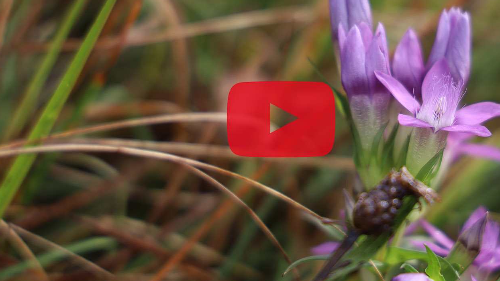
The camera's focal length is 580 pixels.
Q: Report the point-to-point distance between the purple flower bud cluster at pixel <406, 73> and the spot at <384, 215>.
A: About 2.8 centimeters.
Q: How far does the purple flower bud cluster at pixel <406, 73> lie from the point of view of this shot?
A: About 9.8 centimeters.
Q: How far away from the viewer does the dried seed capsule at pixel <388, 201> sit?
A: About 8.2 centimeters.
